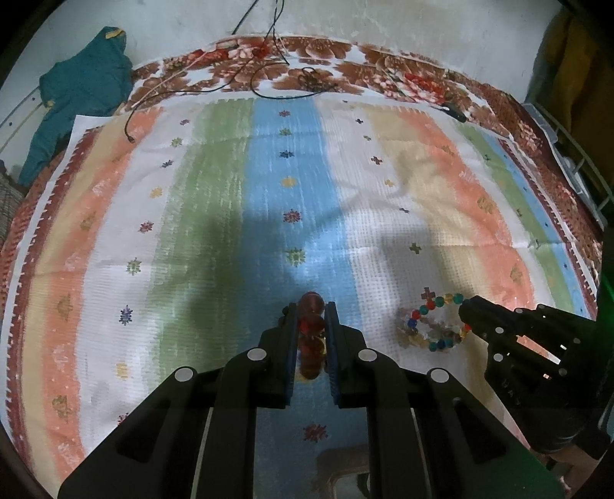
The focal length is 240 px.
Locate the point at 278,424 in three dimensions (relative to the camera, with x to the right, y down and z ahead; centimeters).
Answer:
(-2.8, 14.8, 16.4)

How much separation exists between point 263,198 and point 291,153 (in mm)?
96

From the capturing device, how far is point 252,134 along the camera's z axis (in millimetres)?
346

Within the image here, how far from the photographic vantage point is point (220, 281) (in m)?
0.224

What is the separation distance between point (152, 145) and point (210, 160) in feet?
0.478

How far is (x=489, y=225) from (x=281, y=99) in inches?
18.39

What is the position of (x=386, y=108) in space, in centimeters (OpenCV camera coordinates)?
(17.3, -33.3, 45.0)

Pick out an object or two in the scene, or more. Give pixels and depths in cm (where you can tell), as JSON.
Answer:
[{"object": "red bead bracelet", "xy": [312, 334]}, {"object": "floral sheet", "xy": [345, 58], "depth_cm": 53.7}, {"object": "teal garment", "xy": [81, 92]}]

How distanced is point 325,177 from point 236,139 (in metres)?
0.164

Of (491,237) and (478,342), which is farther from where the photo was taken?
(491,237)

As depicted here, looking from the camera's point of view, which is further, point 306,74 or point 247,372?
point 306,74

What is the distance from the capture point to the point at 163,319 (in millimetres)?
194

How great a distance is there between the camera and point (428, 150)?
38.1 centimetres

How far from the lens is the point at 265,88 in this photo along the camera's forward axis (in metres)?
0.446

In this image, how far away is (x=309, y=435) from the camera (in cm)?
16.3

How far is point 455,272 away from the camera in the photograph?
0.837ft

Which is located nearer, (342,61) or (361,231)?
(361,231)

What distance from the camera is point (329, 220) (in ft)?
0.889
